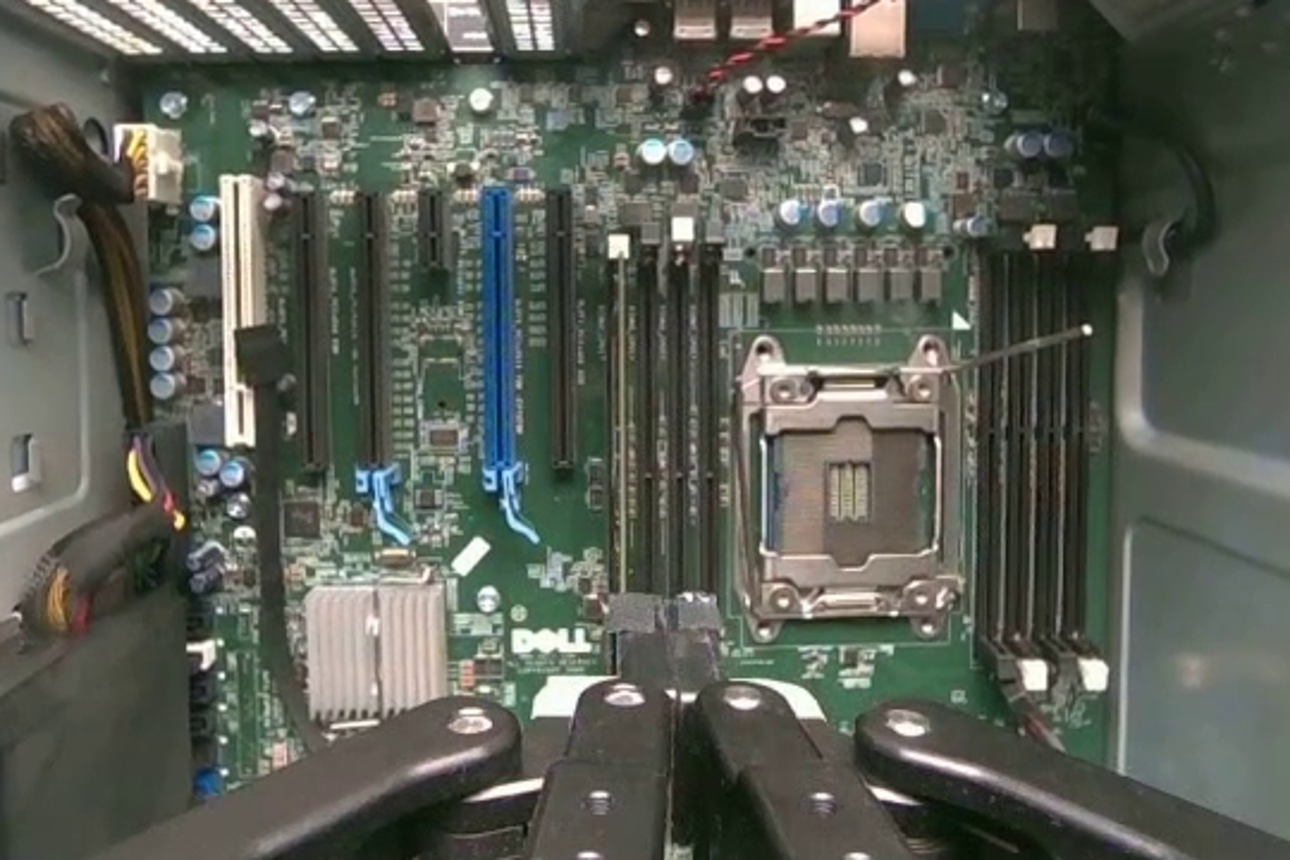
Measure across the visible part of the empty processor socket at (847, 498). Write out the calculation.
Physical size: about 8.3 cm
Edge pixels: (845, 367), (849, 616)
Apparent size = sqrt((849 - 845)^2 + (616 - 367)^2) = 249 px
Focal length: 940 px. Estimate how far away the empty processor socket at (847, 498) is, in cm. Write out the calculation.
Depth = focal length * physical size / apparent size = 940 * 8.3 / 249 = 31.3 cm
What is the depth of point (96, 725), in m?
0.24
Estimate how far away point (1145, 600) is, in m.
0.30
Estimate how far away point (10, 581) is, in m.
0.24
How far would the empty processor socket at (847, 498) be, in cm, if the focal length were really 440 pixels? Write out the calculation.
Depth = focal length * physical size / apparent size = 440 * 8.3 / 249 = 14.7 cm
